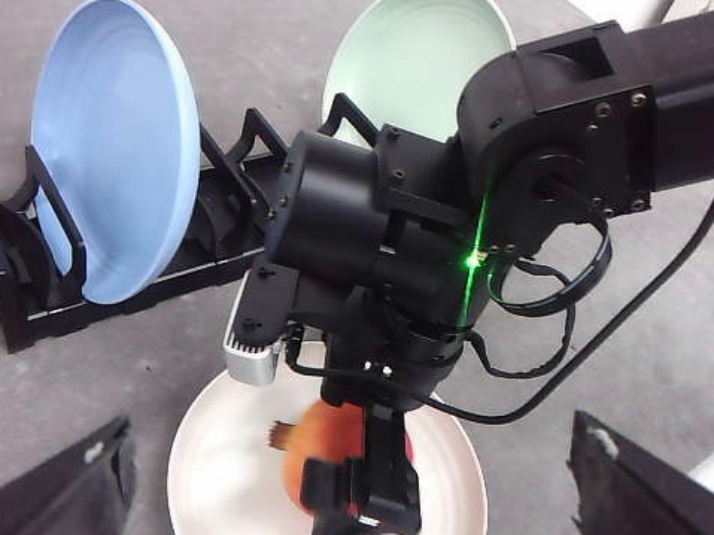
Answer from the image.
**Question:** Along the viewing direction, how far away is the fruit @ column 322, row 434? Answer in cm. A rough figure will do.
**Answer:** 36 cm

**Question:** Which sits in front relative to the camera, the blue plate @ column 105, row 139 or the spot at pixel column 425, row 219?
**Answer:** the spot at pixel column 425, row 219

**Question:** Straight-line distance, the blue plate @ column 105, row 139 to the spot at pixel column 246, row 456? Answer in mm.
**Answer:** 251 mm

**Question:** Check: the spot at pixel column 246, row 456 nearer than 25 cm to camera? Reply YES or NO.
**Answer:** NO

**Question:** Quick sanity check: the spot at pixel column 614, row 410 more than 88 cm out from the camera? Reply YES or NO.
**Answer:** NO

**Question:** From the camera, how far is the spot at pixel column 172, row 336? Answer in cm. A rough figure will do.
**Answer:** 50 cm

